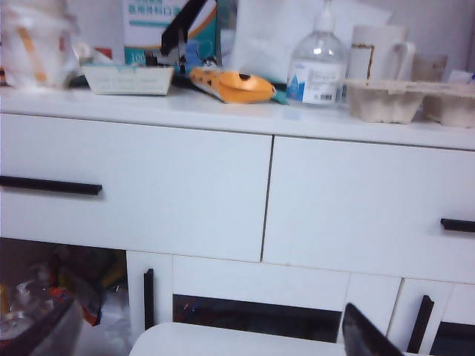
The sanitiser bottle - right of the hand or not? Reply YES or NO.
=> YES
Looking at this photo, what's the depth of the sanitiser bottle?
=> about 475mm
